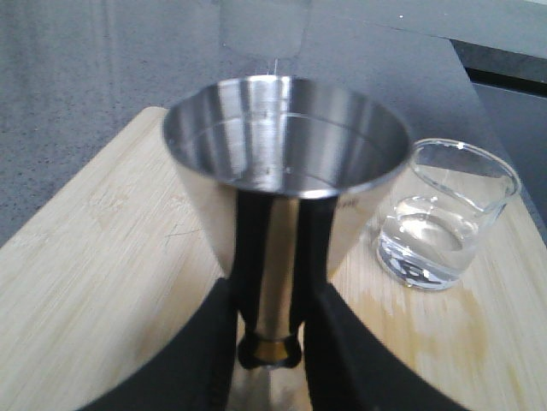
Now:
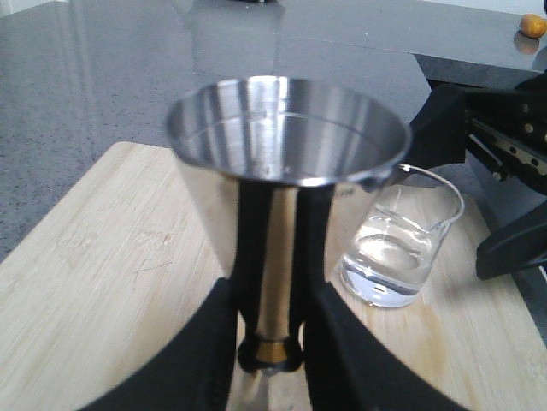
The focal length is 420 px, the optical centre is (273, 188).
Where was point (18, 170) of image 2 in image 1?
[48, 129]
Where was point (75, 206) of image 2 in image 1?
[106, 167]
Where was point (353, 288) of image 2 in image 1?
[390, 267]
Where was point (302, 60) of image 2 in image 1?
[334, 38]
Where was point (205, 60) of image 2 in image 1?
[235, 33]
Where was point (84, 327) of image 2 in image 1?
[115, 286]
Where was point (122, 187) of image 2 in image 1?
[153, 152]
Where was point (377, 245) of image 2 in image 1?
[417, 224]
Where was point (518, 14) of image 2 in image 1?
out of view
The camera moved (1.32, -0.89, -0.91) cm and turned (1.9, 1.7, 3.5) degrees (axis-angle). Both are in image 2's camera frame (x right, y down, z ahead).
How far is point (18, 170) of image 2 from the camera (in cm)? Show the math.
Same point in image 1: (48, 129)
Lens distortion: small
With the camera's turn undone = (48, 129) rotated by (-1.9, -1.7, -3.5) degrees = (30, 157)
Disparity in y = 157 − 170 = -13 px
Pixels from centre = 157 − 188 = -31 px
Depth = (focal length × move down − pixels from centre × move ahead) / disparity = (420 × (-0.89) − (-31) × (-0.91)) / (-13) = (-373.8 − 28.21) / (-13) = -402.01 / (-13) = 30.9 cm
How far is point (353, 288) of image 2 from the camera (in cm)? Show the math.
Same point in image 1: (390, 267)
Lens distortion: small
With the camera's turn undone = (390, 267) rotated by (-1.9, -1.7, -3.5) degrees = (382, 274)
Disparity in x = 382 − 353 = 29 px
Pixels from centre = 382 − 273 = 109 px
Depth = (focal length × move right − pixels from centre × move ahead) / disparity = (420 × 1.32 − 109 × (-0.91)) / 29 = (554.4 − (-99.19)) / 29 = 653.59 / 29 = 22.5 cm
